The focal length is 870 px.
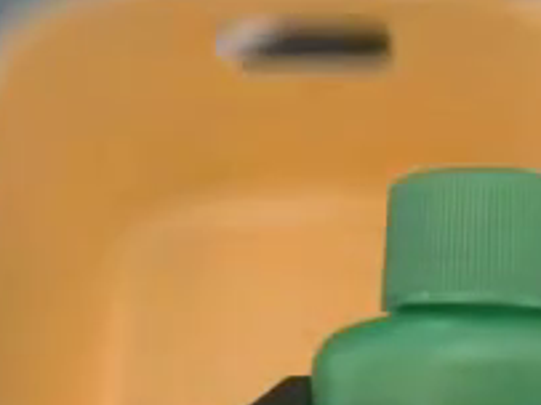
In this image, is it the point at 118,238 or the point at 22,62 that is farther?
the point at 118,238

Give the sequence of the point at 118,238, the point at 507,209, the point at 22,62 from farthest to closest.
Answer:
the point at 118,238 > the point at 22,62 > the point at 507,209

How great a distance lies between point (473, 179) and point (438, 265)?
0.034 feet

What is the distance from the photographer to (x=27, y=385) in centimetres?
20.9

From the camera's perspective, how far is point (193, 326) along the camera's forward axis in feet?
0.82

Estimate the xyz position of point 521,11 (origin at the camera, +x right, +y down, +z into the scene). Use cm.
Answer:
(6.3, -4.8, 21.1)

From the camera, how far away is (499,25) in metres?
0.21

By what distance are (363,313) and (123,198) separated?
0.247ft

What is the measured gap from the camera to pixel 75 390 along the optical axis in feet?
0.76

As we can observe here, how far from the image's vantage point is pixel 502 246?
0.09 metres

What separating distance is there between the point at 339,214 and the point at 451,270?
0.17 metres

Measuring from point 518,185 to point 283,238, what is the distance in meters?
0.17

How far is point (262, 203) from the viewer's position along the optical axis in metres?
0.27

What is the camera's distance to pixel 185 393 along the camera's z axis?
0.24 meters

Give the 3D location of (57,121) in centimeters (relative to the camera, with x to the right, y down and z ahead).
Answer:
(-5.2, -2.0, 22.5)

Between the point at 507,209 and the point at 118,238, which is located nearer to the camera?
the point at 507,209

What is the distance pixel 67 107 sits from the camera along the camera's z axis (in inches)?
8.94

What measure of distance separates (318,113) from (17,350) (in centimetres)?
10.0

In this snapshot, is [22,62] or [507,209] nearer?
[507,209]

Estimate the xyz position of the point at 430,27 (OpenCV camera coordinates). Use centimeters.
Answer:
(4.1, -4.4, 21.9)

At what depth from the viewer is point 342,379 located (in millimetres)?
89

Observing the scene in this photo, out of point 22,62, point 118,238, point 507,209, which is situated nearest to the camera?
point 507,209
